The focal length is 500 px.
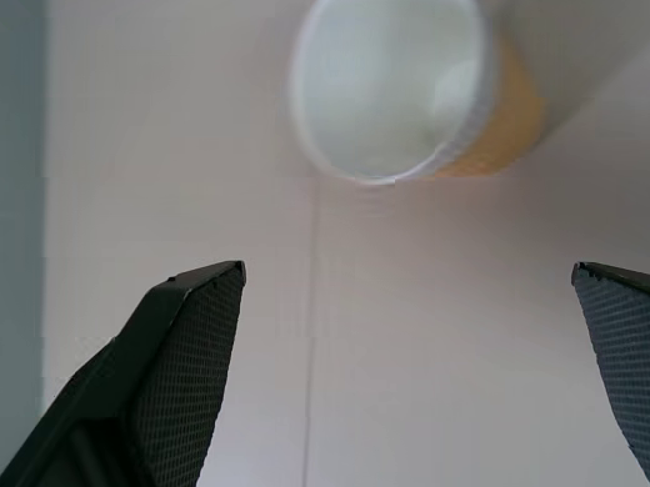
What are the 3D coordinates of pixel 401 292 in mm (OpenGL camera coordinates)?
(41, -26, -263)

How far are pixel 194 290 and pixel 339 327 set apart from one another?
0.223 m

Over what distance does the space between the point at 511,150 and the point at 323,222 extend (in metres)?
0.127

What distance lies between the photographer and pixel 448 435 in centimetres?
24.8

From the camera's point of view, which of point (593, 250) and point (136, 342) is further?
point (593, 250)

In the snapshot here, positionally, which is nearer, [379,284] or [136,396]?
[136,396]

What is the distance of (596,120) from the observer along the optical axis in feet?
0.633

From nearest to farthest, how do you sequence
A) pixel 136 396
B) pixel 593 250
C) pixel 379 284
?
1. pixel 136 396
2. pixel 593 250
3. pixel 379 284

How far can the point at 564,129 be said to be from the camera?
0.661ft

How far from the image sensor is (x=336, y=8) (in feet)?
0.600

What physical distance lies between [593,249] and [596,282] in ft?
0.381

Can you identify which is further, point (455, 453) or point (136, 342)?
point (455, 453)

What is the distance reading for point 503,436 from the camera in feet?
0.740

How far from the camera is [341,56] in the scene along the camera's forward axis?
19.5 centimetres

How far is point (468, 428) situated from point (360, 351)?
7.4 cm

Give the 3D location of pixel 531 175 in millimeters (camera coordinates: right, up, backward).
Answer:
(91, 30, -210)

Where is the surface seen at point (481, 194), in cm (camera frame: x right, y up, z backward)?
(7.3, 2.3, -22.6)

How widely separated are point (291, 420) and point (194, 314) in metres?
0.273

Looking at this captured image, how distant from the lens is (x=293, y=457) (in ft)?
1.087

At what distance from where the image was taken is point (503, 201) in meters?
0.219

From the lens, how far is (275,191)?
0.324 metres

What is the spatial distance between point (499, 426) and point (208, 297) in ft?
0.627

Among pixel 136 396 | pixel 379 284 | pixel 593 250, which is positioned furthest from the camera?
pixel 379 284
